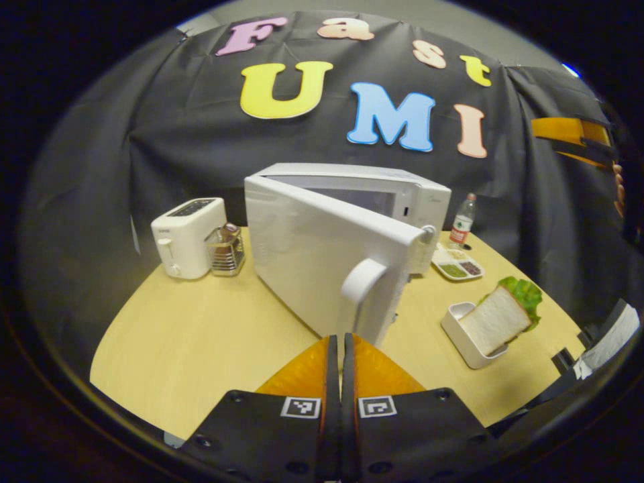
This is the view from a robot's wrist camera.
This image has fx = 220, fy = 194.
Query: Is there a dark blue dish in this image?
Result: no
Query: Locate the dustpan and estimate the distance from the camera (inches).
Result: I can't find the dustpan in this picture.
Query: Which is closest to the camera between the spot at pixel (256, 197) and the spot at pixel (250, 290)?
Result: the spot at pixel (256, 197)
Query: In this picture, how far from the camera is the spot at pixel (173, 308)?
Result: approx. 14.9 inches
